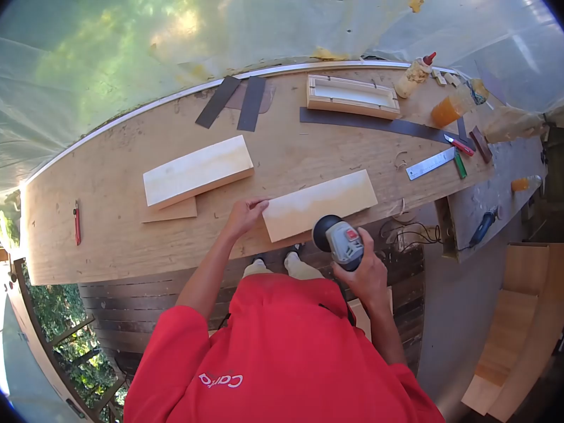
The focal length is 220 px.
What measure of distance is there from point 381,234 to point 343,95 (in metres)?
1.12

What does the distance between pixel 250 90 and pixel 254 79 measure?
43 millimetres

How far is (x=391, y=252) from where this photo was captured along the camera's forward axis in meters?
1.40

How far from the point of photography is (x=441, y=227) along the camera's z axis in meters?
0.94

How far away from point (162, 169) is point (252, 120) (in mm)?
291

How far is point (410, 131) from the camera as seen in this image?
23.89 inches

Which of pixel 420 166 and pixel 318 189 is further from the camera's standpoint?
pixel 420 166

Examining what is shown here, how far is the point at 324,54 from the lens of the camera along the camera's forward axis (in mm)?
546

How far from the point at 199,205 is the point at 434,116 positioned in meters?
0.85

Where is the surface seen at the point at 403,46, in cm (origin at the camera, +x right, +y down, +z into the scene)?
(43.7, -57.7, 50.6)

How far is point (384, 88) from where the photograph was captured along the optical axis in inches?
22.38

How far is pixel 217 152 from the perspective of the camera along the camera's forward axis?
1.691 feet

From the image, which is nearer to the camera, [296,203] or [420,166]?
[296,203]

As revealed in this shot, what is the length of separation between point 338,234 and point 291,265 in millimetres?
728

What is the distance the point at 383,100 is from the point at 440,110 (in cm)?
23.3

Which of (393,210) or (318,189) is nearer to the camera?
(318,189)

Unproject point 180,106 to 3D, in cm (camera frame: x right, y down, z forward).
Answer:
(-32.4, -33.3, 57.8)

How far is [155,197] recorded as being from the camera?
0.50 metres

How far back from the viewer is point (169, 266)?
0.56 metres

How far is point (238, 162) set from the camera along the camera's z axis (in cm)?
51.8

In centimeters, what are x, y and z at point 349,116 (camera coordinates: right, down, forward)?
(21.1, -29.1, 59.9)
